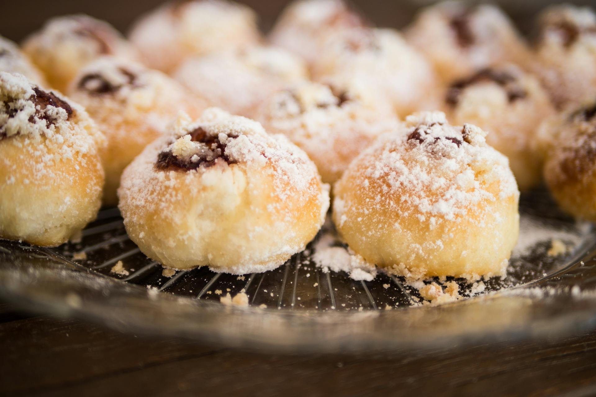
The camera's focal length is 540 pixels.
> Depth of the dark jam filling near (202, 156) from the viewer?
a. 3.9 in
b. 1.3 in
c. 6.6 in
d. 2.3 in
c. 6.6 in
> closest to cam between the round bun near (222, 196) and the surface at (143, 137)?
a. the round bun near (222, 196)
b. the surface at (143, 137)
a. the round bun near (222, 196)
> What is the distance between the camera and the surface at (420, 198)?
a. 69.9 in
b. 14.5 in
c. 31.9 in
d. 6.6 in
d. 6.6 in
